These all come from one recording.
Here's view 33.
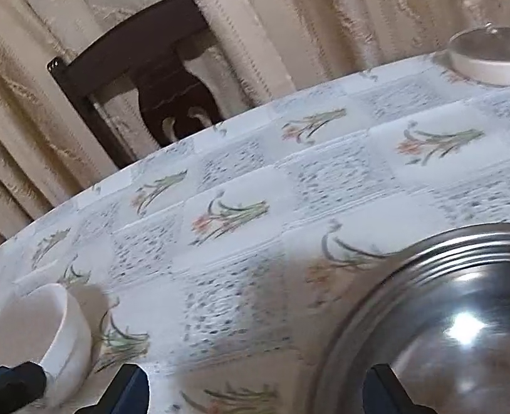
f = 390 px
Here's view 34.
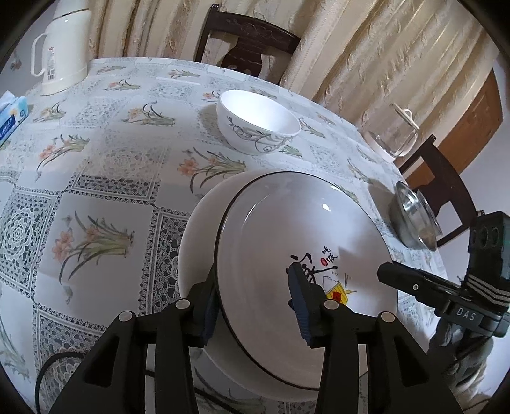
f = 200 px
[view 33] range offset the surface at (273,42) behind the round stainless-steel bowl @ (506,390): 46.5 centimetres.
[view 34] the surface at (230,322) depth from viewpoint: 8.3 centimetres.
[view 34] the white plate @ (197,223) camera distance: 12.1 centimetres.
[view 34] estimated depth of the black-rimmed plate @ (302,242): 16.8 centimetres.
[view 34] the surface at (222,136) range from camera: 25.0 centimetres.
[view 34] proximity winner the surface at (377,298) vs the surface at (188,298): The surface at (188,298).
